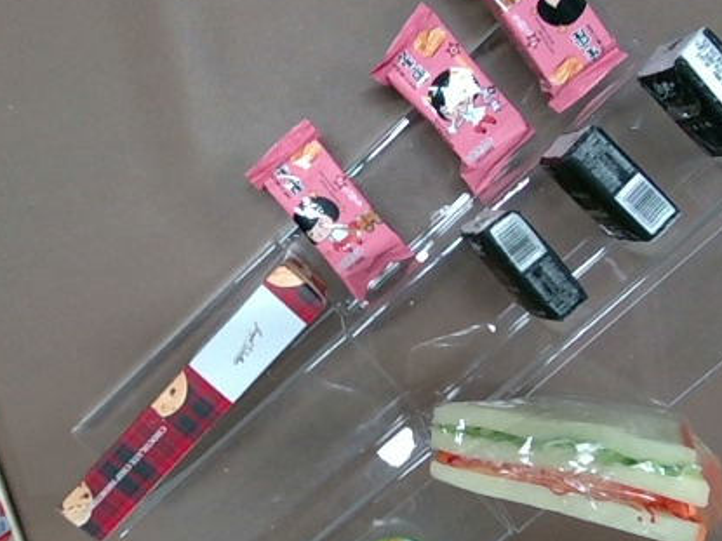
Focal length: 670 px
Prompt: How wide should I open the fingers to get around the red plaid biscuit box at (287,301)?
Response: 39 millimeters

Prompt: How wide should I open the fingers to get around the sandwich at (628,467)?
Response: 62 millimeters

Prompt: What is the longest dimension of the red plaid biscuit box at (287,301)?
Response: 243 millimeters

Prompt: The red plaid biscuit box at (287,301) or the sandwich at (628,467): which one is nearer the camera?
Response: the sandwich

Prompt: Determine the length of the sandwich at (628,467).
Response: 150 millimeters

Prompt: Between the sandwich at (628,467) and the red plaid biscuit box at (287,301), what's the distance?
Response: 222 millimeters

